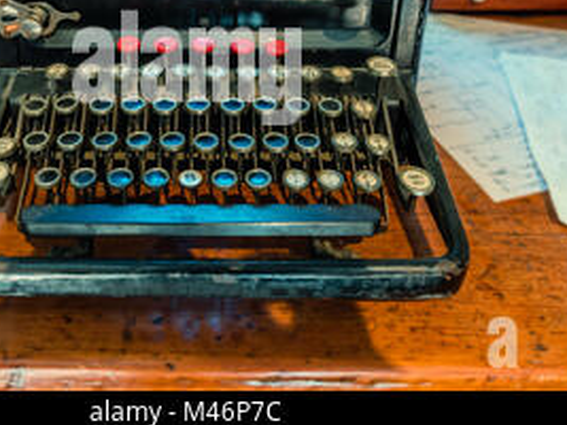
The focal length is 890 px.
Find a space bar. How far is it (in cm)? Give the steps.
Location: (200, 222)
Endpoints: (22, 222), (379, 217)
Size in pixels = sqrt((379 - 22)^2 + (222 - 217)^2) = 357 px
True size: about 17.8 cm
Depth = focal length * true size / size in pixels = 890 * 17.8 / 357 = 44.4 cm
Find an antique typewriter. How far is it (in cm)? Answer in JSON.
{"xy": [204, 54], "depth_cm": 51.9}
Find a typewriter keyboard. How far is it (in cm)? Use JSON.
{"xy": [204, 160], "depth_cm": 49.9}
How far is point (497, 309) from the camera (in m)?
0.42
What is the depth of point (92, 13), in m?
0.52
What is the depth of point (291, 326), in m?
0.42
